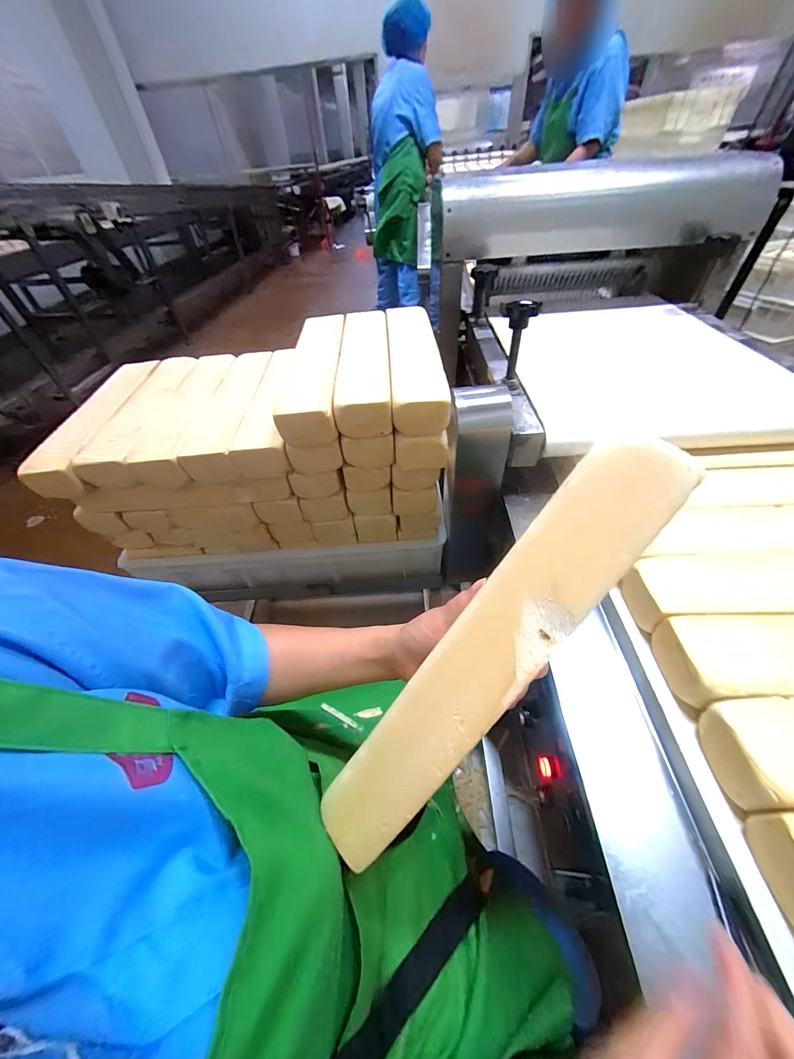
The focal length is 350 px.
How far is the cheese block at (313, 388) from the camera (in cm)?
56.9
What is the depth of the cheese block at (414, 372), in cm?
56.9
